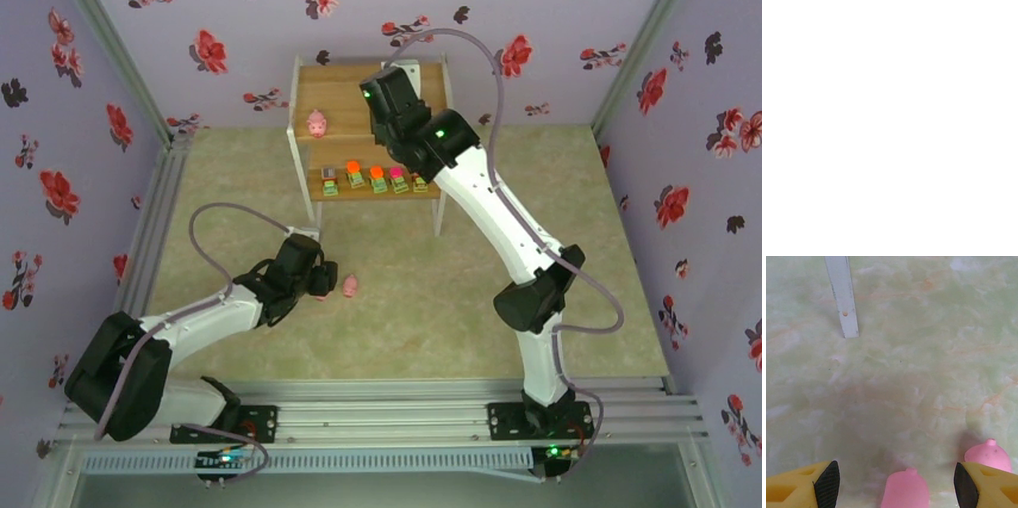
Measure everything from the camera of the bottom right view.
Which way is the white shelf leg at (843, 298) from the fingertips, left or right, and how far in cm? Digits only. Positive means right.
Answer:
-3.4
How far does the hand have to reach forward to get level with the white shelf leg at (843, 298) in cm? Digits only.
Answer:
7.6
